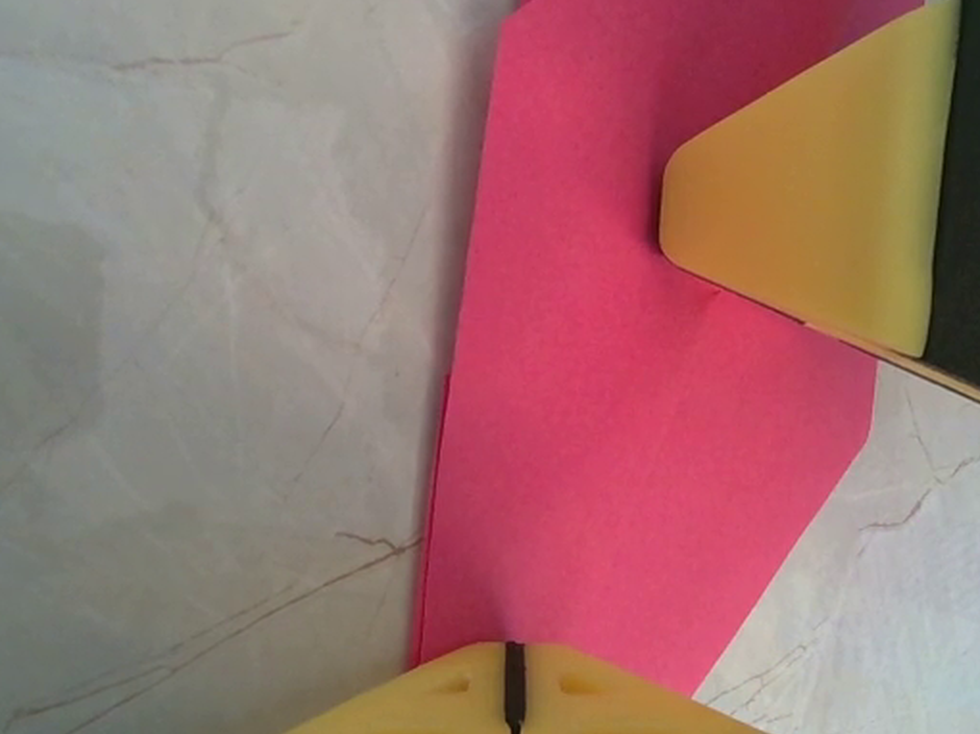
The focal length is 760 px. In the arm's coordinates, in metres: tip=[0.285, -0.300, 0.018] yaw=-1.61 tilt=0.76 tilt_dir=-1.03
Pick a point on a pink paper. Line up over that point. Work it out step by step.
Pink paper: pixel (650, 433)
Spot straight below the gripper: (498, 678)
Offset right in the picture ≈ 0.026 m
Offset up in the picture ≈ 0.029 m
Picture right, in the arm's axes = (cos(yaw), sin(yaw)) = (cos(-1.61), sin(-1.61)) = (-0.039, -0.999)
Picture up, in the arm's axes = (-sin(yaw), cos(yaw)) = (0.999, -0.039)
Move = offset right × picture right + offset up × picture up = 0.026 × (-0.039, -0.999) + 0.029 × (0.999, -0.039) = (0.028, -0.027) m
Goal = tip + move = (0.285, -0.300) + (0.028, -0.027) = (0.313, -0.327) m
Length of the move = √(0.028² + (-0.027)²) = 0.039 m
Lined up before moving (within 0.02 m)? 0.039 ≥ 0.02, so no
